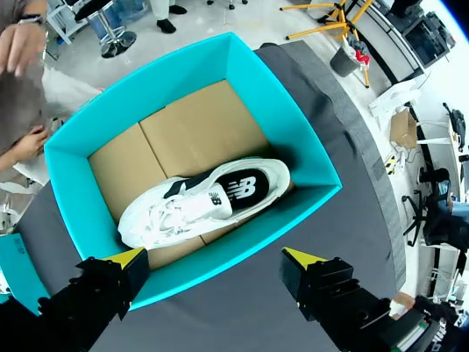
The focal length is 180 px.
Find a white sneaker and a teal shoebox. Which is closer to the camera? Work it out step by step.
White sneaker: pixel (181, 209), depth ≈ 25.3 cm
Teal shoebox: pixel (222, 57), depth ≈ 28.1 cm
Comparison: 25.3 < 28.1
Closer: white sneaker
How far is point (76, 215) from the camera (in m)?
0.23
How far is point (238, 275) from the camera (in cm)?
33.9
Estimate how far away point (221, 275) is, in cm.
33.8
